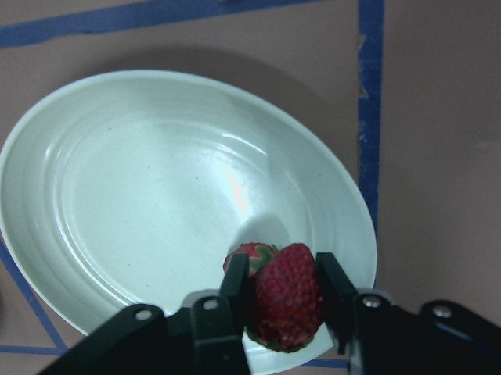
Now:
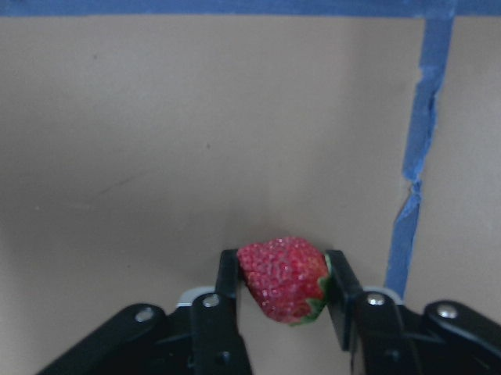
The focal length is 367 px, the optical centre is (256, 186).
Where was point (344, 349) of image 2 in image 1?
on the gripper
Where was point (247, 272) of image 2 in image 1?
moved
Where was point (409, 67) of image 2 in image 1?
out of view
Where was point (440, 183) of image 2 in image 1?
out of view
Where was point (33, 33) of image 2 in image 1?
out of view
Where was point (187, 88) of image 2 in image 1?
out of view
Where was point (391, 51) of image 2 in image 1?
out of view
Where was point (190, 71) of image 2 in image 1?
out of view
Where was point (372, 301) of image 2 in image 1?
on the gripper
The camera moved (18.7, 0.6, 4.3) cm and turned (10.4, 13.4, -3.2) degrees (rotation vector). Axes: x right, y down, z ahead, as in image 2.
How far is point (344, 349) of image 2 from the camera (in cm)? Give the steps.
In image 1: it moves with the camera, so can't triangulate
Depth ≈ 12.3 cm
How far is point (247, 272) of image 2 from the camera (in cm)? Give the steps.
In image 1: it moved, so can't triangulate
Depth ≈ 13.6 cm
